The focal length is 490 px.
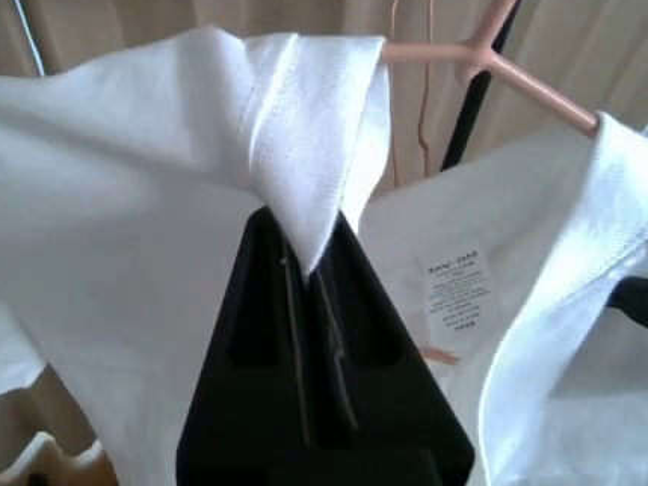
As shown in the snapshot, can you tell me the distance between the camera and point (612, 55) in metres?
0.862

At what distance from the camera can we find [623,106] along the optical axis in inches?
38.74

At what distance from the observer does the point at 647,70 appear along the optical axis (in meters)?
0.928

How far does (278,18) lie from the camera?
0.609 m

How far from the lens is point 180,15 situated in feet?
1.807
